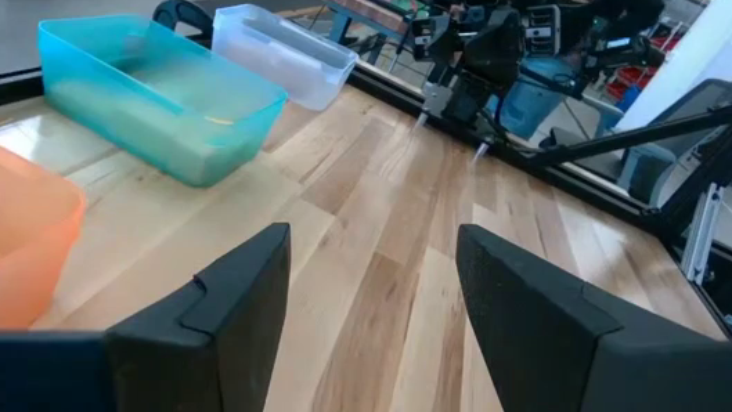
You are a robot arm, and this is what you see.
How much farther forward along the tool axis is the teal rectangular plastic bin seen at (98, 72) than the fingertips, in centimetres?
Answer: Roughly 24.8 cm.
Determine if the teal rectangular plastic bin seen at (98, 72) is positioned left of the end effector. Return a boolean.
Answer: True
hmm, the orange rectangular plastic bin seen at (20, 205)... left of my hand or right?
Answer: Left.
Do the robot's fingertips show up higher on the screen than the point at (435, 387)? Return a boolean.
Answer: True.
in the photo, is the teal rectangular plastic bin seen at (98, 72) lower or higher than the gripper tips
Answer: Higher.
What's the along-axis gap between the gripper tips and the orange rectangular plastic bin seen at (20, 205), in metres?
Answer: Roughly 0.109 m.
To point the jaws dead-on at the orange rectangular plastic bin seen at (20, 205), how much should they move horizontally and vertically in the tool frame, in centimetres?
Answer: Left by 17.4 cm, down by 3.9 cm.
